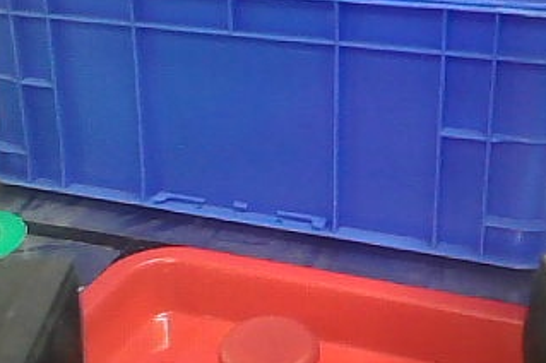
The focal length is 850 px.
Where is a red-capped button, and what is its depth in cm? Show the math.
Position in the image: (267, 353)
Opposite edges: (219, 355), (319, 355)
Size in pixels = 319 - 219 = 100 px
Real size ~ 3.7 cm
Distance = focal length * real size / size in pixels = 850 * 3.7 / 100 = 31.4 cm
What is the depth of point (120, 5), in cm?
54.2
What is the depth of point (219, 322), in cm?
45.9
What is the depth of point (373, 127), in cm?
51.3
